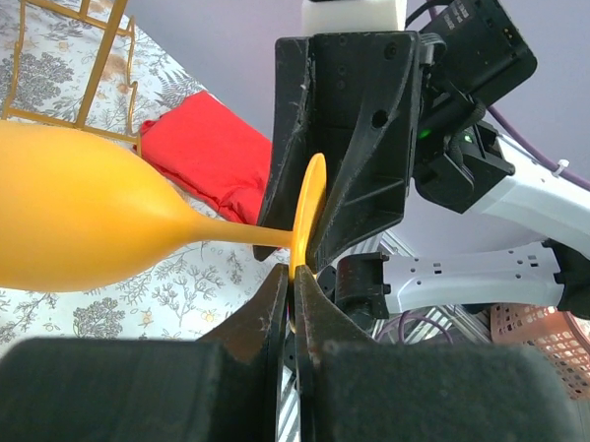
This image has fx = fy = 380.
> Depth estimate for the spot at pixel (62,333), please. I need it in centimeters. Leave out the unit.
39.3
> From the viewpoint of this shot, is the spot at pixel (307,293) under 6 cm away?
No.
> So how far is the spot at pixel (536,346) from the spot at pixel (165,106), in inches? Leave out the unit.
33.4
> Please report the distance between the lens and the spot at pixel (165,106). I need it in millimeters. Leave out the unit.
652
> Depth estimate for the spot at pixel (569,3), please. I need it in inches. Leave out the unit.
20.2
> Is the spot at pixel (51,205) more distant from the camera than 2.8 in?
Yes.
